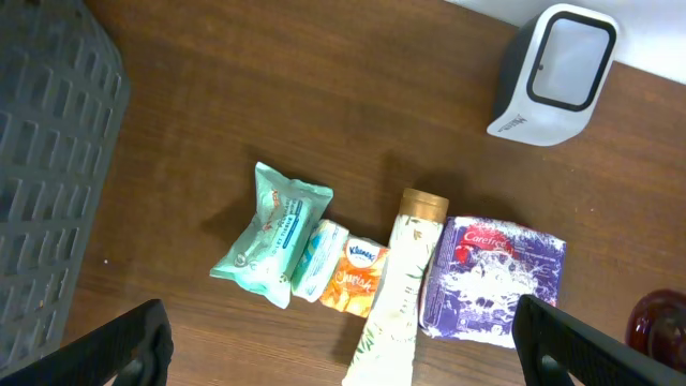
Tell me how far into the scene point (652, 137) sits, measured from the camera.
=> 0.439 meters
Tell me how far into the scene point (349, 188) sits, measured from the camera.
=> 0.382 meters
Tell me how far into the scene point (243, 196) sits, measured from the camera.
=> 0.366 meters
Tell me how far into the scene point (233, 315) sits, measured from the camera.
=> 0.357 meters
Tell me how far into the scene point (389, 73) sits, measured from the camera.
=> 0.397 meters
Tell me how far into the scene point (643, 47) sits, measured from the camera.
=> 0.405 meters
